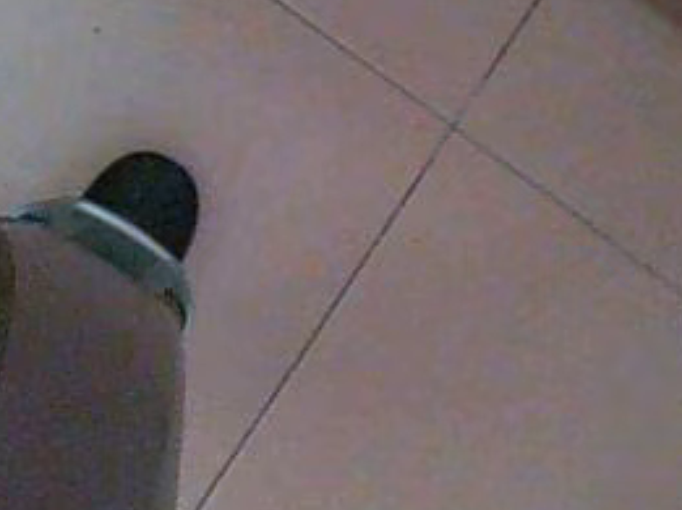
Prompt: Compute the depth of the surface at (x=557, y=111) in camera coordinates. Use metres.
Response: 0.654m

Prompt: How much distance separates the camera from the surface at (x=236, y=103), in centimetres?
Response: 61.2cm

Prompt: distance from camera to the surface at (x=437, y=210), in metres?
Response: 0.648m

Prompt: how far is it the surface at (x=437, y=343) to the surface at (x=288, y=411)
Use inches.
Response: 4.0in

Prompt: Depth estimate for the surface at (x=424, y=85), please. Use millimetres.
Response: 633mm

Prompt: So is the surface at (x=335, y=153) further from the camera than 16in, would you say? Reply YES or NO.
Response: YES

